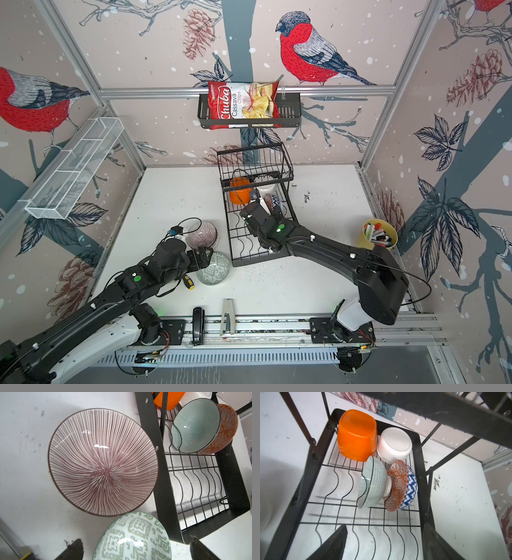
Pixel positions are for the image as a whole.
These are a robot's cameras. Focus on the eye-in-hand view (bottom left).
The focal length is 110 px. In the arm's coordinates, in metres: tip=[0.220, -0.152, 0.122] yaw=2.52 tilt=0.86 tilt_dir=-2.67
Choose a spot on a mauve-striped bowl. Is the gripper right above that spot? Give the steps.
Mauve-striped bowl: at (102, 462)
Going straight down, the gripper lands at: (102, 528)
Offset right in the picture ≈ -0.017 m
Offset up in the picture ≈ 0.090 m
Picture right, in the arm's axes = (cos(yaw), sin(yaw)) = (cos(2.52), sin(2.52)) = (-0.813, 0.582)
Picture up, in the arm's axes = (-sin(yaw), cos(yaw)) = (-0.582, -0.813)
Move = offset right × picture right + offset up × picture up = -0.017 × (-0.813, 0.582) + 0.090 × (-0.582, -0.813) = (-0.039, -0.083) m
Goal = tip + move = (0.220, -0.152) + (-0.039, -0.083) = (0.181, -0.235) m
Distance to move = √((-0.039)² + (-0.083)²) = 0.092 m
Lined up (within 0.02 m)? 0.092 ≥ 0.02, so no
